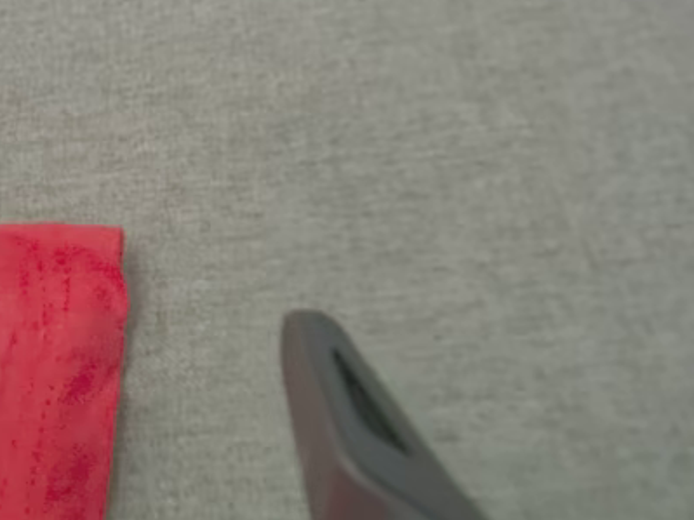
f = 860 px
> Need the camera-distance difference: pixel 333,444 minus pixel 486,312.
-0.074 m
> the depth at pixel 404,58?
0.198 m
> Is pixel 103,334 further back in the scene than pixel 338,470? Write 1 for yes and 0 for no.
1
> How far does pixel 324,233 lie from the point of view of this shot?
0.170 m
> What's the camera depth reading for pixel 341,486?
0.084 m
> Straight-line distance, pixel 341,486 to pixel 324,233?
0.090 m
